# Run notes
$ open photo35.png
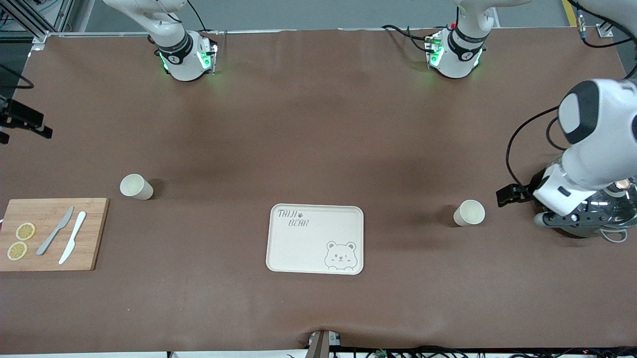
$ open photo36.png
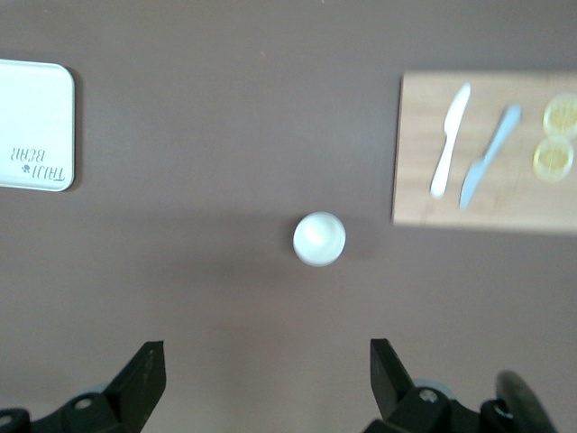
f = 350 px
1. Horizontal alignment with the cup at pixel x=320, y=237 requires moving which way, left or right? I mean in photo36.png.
right
